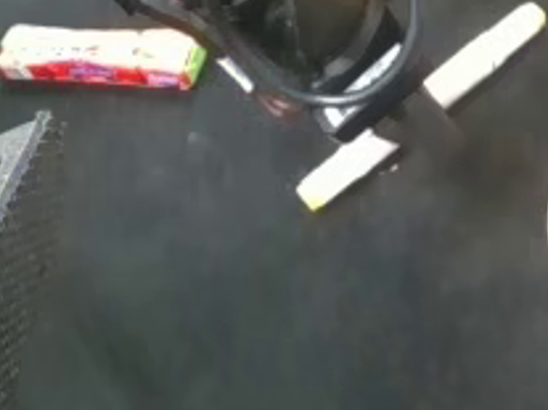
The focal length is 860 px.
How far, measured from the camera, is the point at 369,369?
380mm

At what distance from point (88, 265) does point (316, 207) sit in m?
0.12

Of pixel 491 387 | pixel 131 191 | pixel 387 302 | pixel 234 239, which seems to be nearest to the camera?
pixel 491 387

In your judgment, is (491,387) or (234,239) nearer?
(491,387)

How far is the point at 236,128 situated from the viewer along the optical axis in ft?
1.51

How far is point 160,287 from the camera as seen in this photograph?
43.0cm

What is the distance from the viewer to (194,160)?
46.0cm

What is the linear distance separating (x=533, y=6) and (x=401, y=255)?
0.15 m

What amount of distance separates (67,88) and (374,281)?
8.91 inches

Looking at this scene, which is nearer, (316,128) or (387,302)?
(387,302)

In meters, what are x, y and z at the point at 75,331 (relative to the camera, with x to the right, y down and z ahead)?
(-0.098, 0.063, 0.432)

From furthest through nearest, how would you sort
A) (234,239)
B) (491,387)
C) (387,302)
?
(234,239) → (387,302) → (491,387)

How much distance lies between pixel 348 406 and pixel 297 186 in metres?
0.12

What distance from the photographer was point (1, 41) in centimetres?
54.2

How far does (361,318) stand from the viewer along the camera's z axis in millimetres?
392

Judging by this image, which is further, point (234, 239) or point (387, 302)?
point (234, 239)

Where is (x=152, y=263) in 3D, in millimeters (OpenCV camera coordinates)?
(-61, 29, 438)

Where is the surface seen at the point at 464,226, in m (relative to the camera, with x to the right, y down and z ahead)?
(0.089, 0.010, 0.398)

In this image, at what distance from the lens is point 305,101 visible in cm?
34.4

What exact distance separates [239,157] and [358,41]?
5.05 inches

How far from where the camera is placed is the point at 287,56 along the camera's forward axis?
0.34m

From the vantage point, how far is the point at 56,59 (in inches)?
19.61

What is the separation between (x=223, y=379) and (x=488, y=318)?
0.12m
